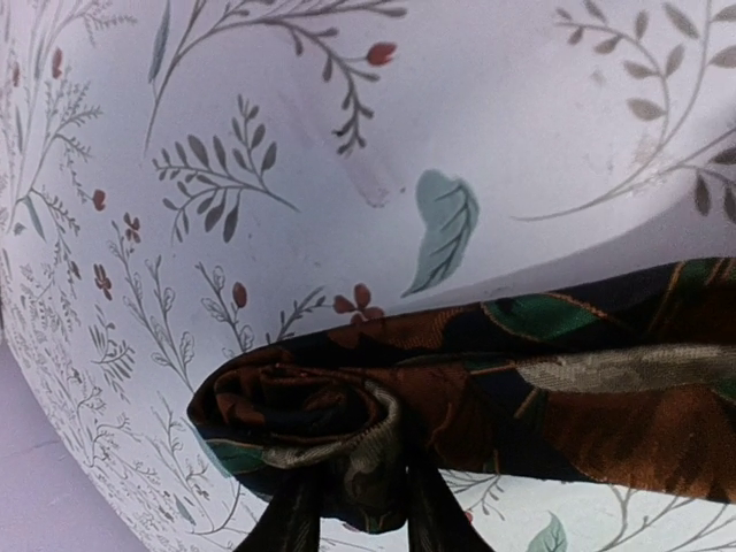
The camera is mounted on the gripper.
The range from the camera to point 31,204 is 17.4 centimetres.
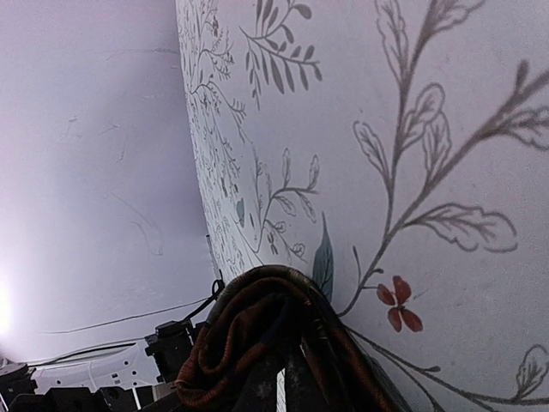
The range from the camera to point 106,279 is 54.9 centimetres.
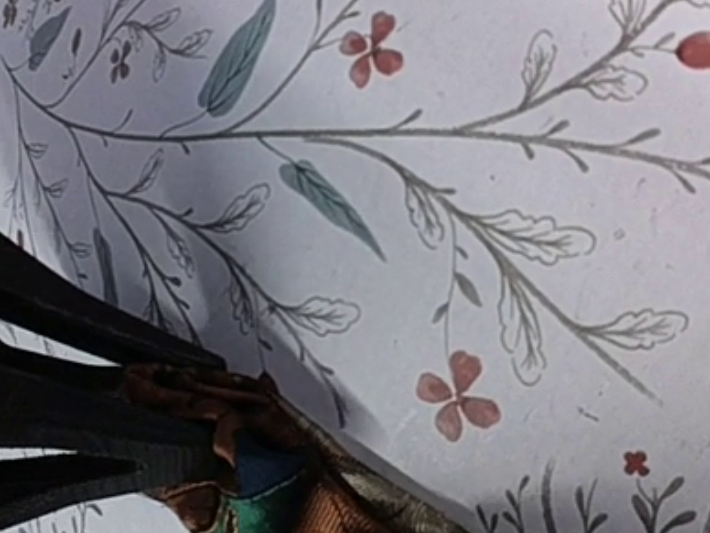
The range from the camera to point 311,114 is 11.7 centimetres.
